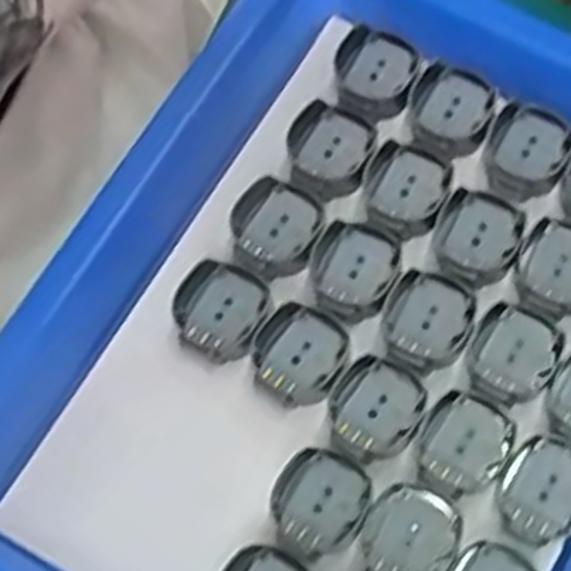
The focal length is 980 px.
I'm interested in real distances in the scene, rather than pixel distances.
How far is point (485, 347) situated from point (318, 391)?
49mm

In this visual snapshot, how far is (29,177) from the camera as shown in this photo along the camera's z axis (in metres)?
0.394

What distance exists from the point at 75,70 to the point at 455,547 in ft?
0.815

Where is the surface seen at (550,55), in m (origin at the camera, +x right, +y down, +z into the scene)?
(0.077, -0.067, 0.284)

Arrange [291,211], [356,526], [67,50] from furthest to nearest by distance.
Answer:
[67,50] → [291,211] → [356,526]

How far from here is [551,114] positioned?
0.292 meters

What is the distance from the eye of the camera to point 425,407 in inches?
10.54

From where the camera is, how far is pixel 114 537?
0.898 ft

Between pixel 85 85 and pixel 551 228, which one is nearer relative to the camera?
pixel 551 228

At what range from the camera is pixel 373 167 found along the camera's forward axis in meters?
0.295

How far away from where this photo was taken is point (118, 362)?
289mm

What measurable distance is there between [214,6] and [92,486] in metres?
0.260

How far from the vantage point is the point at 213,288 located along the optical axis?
0.286 m

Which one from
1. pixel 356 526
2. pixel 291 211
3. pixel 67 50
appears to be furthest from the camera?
pixel 67 50

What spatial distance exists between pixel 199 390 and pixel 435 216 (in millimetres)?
85

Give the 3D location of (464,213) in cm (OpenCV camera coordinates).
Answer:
(5.2, -2.1, 28.6)

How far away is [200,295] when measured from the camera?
0.286 metres

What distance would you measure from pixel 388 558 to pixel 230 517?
4.6 cm

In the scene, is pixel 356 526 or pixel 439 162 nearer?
pixel 356 526

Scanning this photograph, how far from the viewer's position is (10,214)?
1.286ft

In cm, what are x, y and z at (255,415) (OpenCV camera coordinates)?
(-0.8, 3.7, 28.0)

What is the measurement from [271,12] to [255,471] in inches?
5.54

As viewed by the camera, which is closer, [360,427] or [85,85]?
[360,427]
